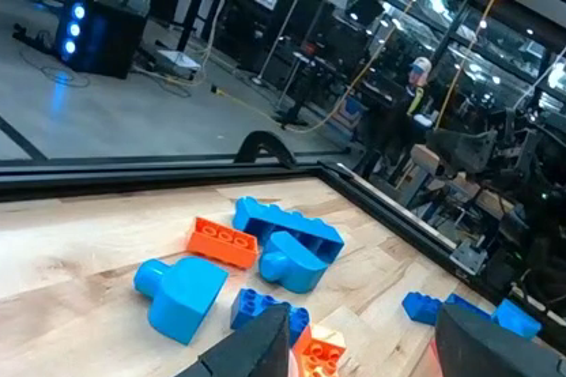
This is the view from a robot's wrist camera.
In this image, the depth of the orange studded block at (218, 242) is roughly thirty-six centimetres.
Ignoring sideways offset, the blue block at (182, 285) is ahead of the fingertips along the gripper's pointing direction by sixteen centimetres.
Relative to the end effector, the orange studded block at (218, 242) falls on the left.
The sideways correction needed to align the end effector with the blue block at (182, 285) is ten centimetres to the left.
